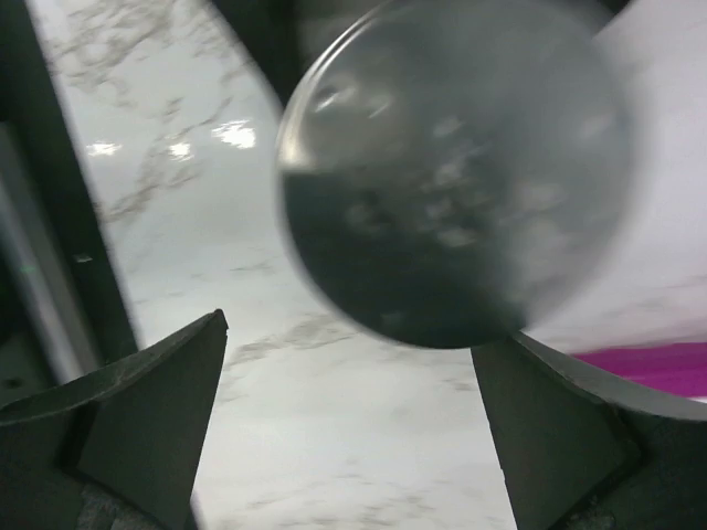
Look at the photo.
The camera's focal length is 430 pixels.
**Question:** Tell me if the spot at pixel 277,113 is farther away than the spot at pixel 277,290.
**Answer:** No.

**Question:** How far does the camera sit from the spot at pixel 538,401?
**Answer:** 9.6 cm.

**Question:** Checking: how far is the spot at pixel 472,87 from the spot at pixel 551,326?
**Answer:** 17.5 cm.

**Question:** How far does the camera sit from the spot at pixel 551,326?
**Answer:** 23.0 cm.

**Question:** Tell me which of the spot at pixel 472,87 and the spot at pixel 645,486 sits nearer to the lens.
**Answer:** The spot at pixel 645,486.

